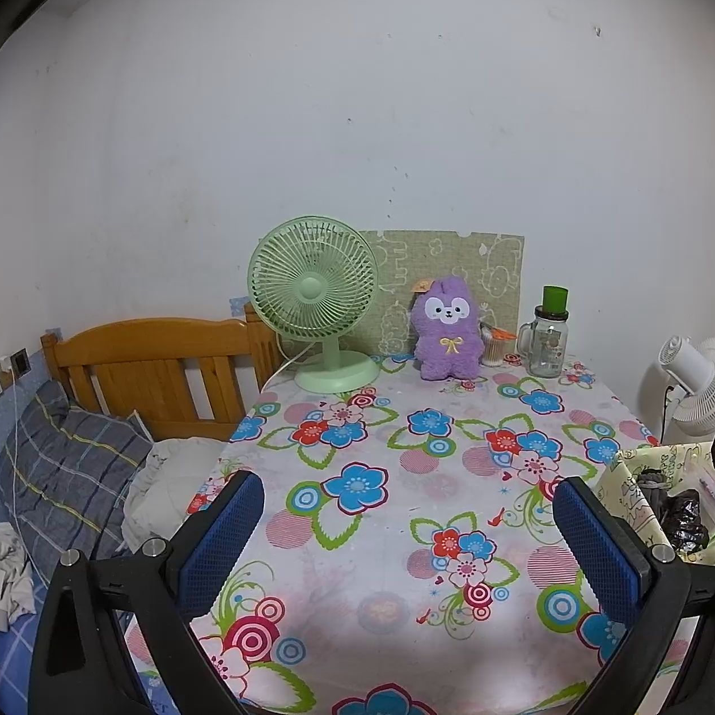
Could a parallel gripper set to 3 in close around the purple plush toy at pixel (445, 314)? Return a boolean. False
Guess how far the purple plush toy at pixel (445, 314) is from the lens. 27.1 in.
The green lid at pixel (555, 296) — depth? 25.1 in.
